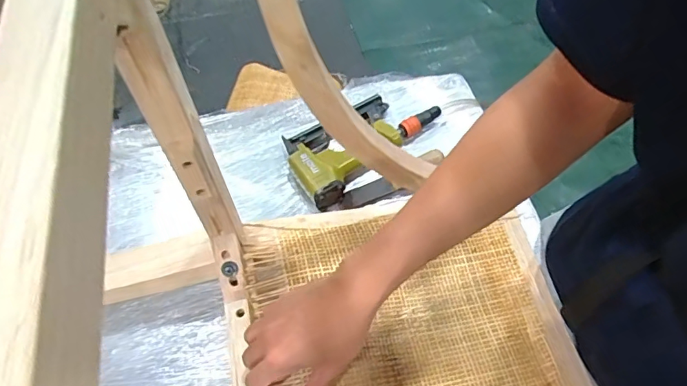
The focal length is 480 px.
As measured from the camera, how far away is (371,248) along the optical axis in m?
0.412

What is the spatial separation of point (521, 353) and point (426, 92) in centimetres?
45.1

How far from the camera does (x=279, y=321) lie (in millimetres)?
427

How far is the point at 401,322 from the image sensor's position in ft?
1.838

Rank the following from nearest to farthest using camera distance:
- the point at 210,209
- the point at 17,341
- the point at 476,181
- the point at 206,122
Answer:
1. the point at 17,341
2. the point at 476,181
3. the point at 210,209
4. the point at 206,122

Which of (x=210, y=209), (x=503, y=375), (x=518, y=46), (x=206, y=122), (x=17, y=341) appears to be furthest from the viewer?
(x=518, y=46)

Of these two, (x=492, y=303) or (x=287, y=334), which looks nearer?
(x=287, y=334)

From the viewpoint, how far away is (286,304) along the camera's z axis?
0.432m

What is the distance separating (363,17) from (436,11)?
0.325m

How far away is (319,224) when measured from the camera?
604 mm

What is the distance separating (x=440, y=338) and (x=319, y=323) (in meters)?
0.211

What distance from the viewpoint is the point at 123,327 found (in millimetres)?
612

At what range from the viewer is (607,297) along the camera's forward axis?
0.439m

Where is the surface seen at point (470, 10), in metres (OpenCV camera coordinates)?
(0.549, -0.792, 2.057)

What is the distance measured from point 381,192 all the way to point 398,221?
0.981ft

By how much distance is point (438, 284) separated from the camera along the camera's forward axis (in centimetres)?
59.4

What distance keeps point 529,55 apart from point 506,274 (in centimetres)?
157.9

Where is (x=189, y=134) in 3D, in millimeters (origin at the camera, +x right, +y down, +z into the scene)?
(-130, -49, 401)

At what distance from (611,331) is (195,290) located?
48.4 centimetres

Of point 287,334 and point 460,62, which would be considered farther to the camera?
point 460,62

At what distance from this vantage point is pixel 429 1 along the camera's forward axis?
2114 millimetres

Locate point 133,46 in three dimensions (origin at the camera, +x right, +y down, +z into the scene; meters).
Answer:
(-0.143, -0.100, 0.324)

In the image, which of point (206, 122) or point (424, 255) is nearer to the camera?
point (424, 255)
